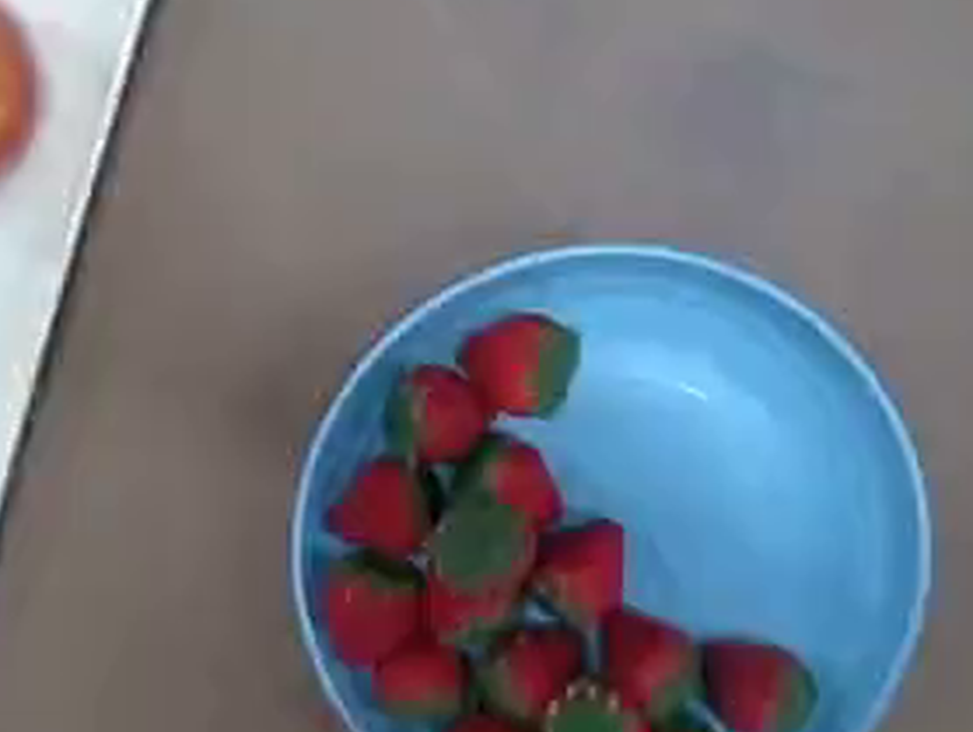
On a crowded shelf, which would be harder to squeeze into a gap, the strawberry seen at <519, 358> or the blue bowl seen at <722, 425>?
the blue bowl
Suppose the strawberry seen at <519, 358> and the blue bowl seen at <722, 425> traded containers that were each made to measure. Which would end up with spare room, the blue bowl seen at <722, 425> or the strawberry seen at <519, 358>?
the strawberry
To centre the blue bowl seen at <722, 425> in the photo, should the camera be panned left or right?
right
